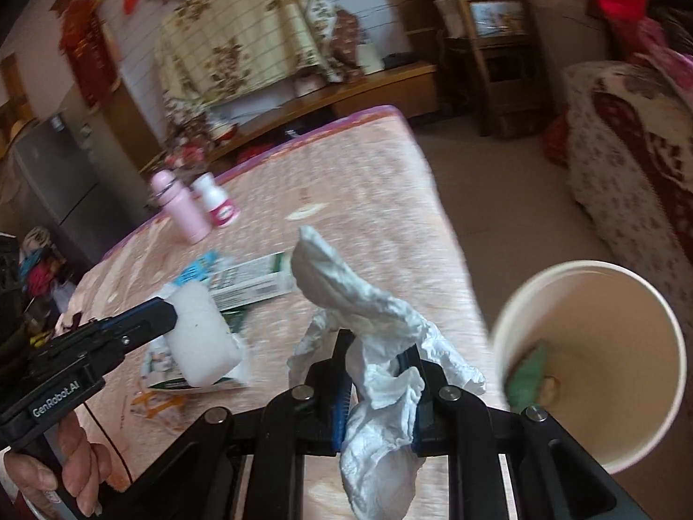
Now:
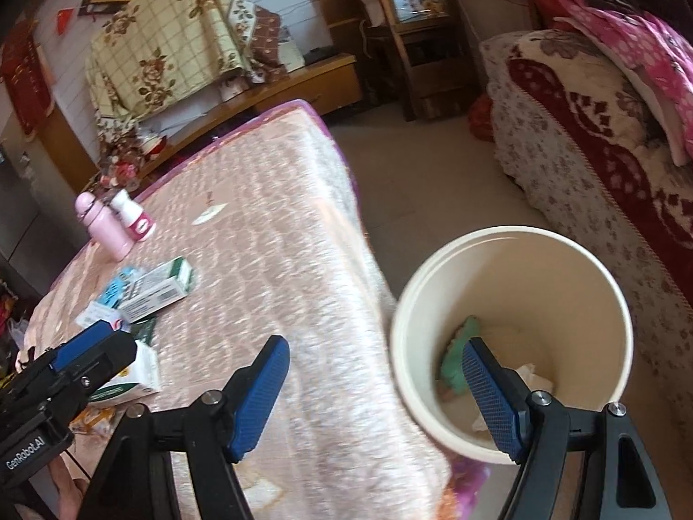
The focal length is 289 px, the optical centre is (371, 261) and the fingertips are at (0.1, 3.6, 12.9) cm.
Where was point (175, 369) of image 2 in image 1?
[272, 367]
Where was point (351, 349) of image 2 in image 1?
[474, 364]
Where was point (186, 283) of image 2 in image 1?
[289, 280]
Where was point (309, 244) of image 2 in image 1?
[429, 259]
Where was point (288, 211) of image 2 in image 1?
[403, 223]
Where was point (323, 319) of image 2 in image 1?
[448, 334]
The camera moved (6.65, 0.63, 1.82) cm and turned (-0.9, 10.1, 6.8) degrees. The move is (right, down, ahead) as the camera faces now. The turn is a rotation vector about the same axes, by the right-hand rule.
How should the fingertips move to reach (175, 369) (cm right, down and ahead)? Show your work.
Same point in image 1: (272, 367)
Lens distortion: too large to triangulate
Depth by eye ≈ 22.4 cm
Right of the camera ≈ -19.6 cm
Down from the camera ≈ 10.8 cm
From the fingertips = (right, down, depth) - fingertips = (-19.6, 10.8, 22.4) - (0.1, 3.6, 12.9) = (-19.7, 7.2, 9.5) cm
Would closing now pinch that exact spot? no
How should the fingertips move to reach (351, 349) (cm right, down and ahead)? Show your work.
Same point in image 1: (474, 364)
Lens distortion: too large to triangulate
Depth by eye ≈ 19.8 cm
Right of the camera ≈ -1.5 cm
Down from the camera ≈ 6.3 cm
From the fingertips = (right, down, depth) - fingertips = (-1.5, 6.3, 19.8) - (0.1, 3.6, 12.9) = (-1.6, 2.7, 6.9) cm
Would closing now pinch that exact spot? no
